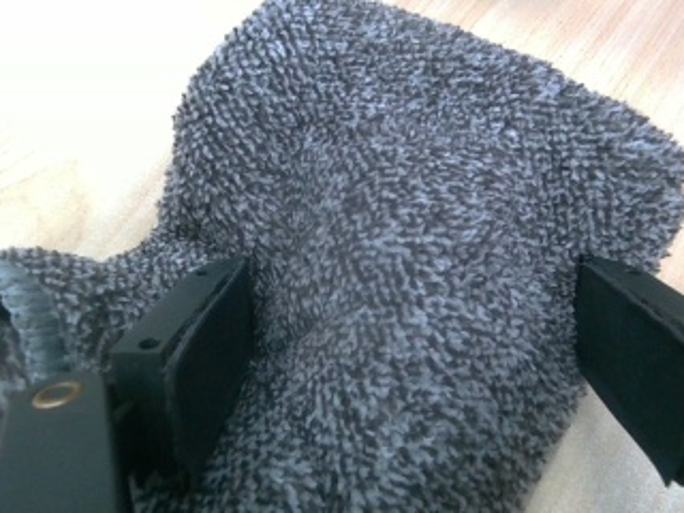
Q: distance from the grey sock @ x=417, y=238 to point x=28, y=270 (centimeters)?
A: Taking depth into account, the grey sock @ x=417, y=238 and point x=28, y=270 are 6.3 cm apart.
Q: Compared with point x=112, y=86, is point x=33, y=317 farther from the camera?
A: no
Q: So how far away from us is the grey sock @ x=417, y=238 in this picture (centimeters)?
A: Measured from the camera, the grey sock @ x=417, y=238 is 8.1 cm away.
Q: What's the difference between how far point x=127, y=174 is and how far point x=644, y=353 is from the camera (centimeters)?
A: Depth-wise, point x=127, y=174 exceeds point x=644, y=353 by 6.9 cm.
